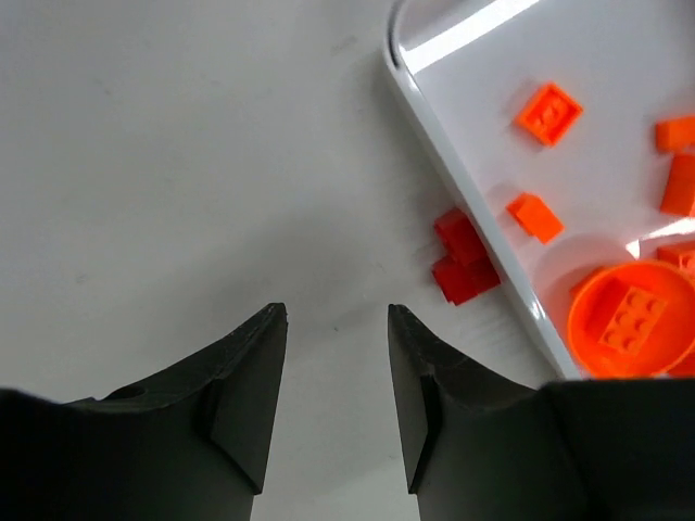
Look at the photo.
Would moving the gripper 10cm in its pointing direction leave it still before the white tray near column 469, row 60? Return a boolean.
false
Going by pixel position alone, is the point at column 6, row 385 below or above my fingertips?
below
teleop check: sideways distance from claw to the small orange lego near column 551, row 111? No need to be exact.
3in to the right
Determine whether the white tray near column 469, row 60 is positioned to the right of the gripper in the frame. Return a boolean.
true
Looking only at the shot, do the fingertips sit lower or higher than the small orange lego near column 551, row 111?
lower
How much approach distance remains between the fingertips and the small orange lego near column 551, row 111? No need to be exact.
2in
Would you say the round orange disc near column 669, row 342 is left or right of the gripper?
right
